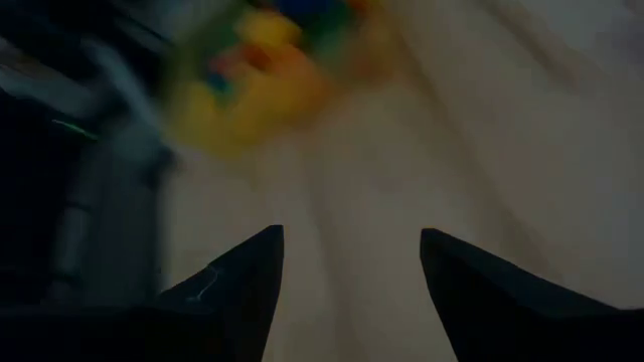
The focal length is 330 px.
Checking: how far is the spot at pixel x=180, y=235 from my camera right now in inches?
14.8 in

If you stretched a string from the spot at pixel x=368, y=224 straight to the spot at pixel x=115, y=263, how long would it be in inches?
13.9 in

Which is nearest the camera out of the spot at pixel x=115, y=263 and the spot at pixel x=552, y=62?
The spot at pixel x=552, y=62

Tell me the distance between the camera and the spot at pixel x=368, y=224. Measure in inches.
10.4 in

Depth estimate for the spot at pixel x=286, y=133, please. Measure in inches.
14.0 in

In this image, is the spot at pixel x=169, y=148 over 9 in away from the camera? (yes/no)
Yes

